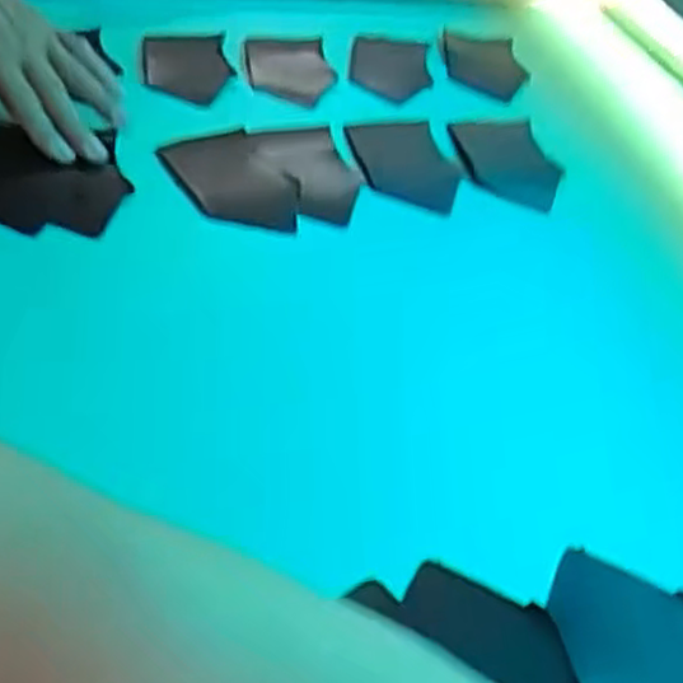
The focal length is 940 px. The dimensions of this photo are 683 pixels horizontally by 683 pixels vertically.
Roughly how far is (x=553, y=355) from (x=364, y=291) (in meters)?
0.18

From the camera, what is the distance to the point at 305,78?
0.87m

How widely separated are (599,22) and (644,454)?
0.53 metres

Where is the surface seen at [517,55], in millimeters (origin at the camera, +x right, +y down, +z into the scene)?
(177, -288, 945)

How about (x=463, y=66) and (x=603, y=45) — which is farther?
(x=603, y=45)

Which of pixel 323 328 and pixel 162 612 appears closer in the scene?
pixel 162 612

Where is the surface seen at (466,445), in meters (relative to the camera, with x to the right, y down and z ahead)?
(0.102, 0.086, 0.776)

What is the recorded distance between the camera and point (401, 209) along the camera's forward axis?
0.68 meters

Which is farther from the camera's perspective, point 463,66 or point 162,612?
point 463,66

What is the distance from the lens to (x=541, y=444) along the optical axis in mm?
785

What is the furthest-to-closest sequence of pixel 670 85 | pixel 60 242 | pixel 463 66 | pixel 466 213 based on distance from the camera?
pixel 670 85 > pixel 463 66 > pixel 466 213 > pixel 60 242

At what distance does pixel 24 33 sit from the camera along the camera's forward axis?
685 millimetres

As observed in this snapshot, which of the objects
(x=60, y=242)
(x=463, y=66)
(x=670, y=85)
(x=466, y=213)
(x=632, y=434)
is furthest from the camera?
(x=670, y=85)

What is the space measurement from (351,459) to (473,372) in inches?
4.81

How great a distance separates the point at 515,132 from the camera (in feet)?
2.65

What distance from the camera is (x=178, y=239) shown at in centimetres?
65.4

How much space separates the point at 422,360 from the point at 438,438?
0.07m

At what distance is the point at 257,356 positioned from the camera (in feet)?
2.34

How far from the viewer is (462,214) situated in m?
0.70

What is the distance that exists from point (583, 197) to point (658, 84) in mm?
421

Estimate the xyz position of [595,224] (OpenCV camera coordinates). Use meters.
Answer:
(0.194, -0.089, 0.717)

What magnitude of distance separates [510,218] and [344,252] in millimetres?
134

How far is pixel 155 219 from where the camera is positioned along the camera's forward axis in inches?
25.70
